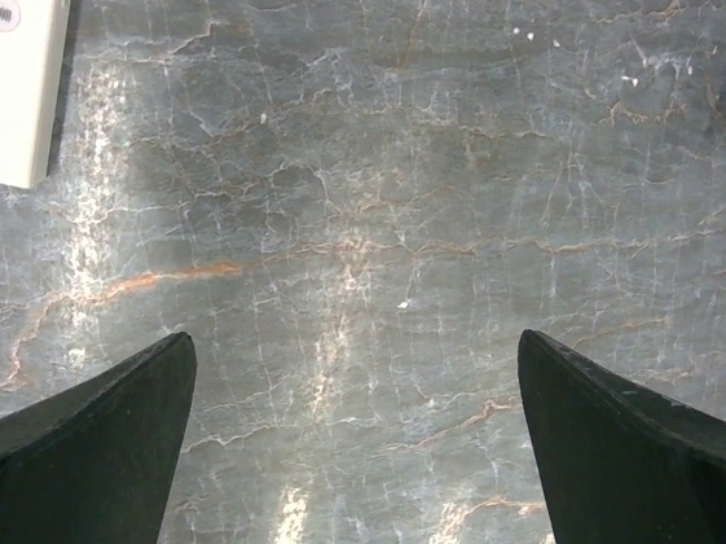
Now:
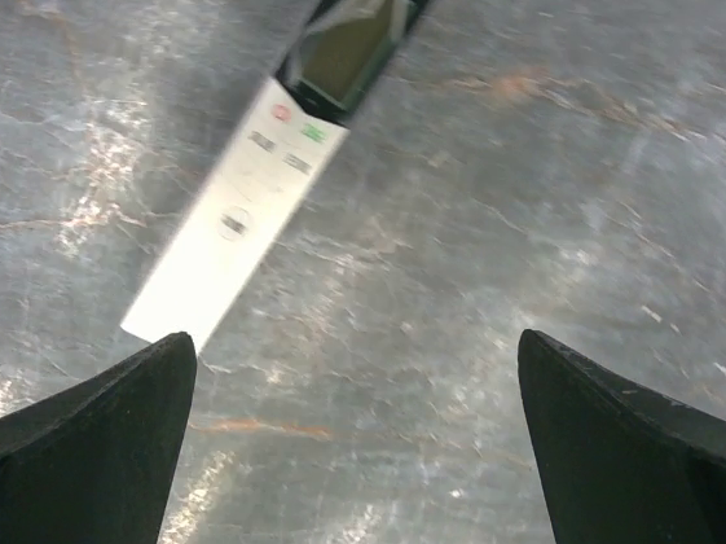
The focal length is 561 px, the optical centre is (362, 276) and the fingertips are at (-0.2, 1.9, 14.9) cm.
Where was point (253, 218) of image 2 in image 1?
[16, 0]
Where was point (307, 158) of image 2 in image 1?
out of view
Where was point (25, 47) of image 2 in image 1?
out of view
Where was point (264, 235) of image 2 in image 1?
[37, 29]
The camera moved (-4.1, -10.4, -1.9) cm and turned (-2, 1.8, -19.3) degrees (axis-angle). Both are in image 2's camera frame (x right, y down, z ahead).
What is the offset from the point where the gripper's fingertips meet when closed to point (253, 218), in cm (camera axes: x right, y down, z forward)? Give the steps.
Match in image 1: (16, 0)
Lens distortion: small
Without the rotation = (16, 0) rotated by (2, -1.8, 19.3) degrees = (103, -136)
Disparity in y = -136 - 218 = -354 px
Pixels from centre = -136 - 276 = -412 px
Depth = (focal length · move down - pixels from centre · move ahead) / disparity = (561 · (-10.4) - (-412) · (-1.9)) / (-354) = (-5834.4 - 782.8) / (-354) = -6617.2 / (-354) = 18.7 cm
Right of the camera = (x - centre x) · depth / focal length = (253 - 362) · 18.7 / 561 = -3.6 cm
Down from the camera = (y - centre y) · depth / focal length = (218 - 276) · 18.7 / 561 = -1.9 cm
Offset = (right, down, depth) - fingertips = (-3.6, -1.9, 18.7) - (-0.2, 1.9, 14.9) = (-3.4, -3.8, 3.8) cm
Would closing now pinch that exact spot? no
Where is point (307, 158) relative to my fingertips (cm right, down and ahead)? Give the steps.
Match in image 1: out of view, so can't triangulate
Depth by eye ≈ 18.1 cm
Right of the camera = (x - centre x) · depth / focal length = (307 - 362) · 18.1 / 561 = -1.8 cm
Down from the camera = (y - centre y) · depth / focal length = (158 - 276) · 18.1 / 561 = -3.8 cm
Offset = (right, down, depth) - fingertips = (-1.8, -3.8, 18.1) - (-0.2, 1.9, 14.9) = (-1.6, -5.7, 3.2) cm
Would closing now pinch that exact spot? no
